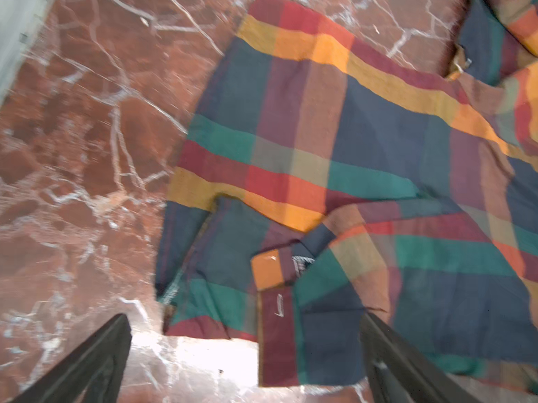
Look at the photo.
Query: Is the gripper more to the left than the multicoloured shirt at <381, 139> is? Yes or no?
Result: Yes
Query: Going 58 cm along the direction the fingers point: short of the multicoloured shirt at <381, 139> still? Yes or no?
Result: No
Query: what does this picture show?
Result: a rumpled plaid garment spread on a glossy marbled surface, with dark gripper fingers reaching in from below.
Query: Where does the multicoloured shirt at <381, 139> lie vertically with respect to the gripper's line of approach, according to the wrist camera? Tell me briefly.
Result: Looks like 1.3 cm up.
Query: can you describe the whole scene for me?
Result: a colourful checked piece of clothing, with bands of navy, red, yellow, green and brown, lies crumpled on a shiny reddish-brown marbled surface. two dark gripper fingers poke in at the bottom edge, and there's something pale in the top left corner. light is reflecting off the surface near the bottom.
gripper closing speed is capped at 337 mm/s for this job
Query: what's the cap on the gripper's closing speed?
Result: 337 mm/s
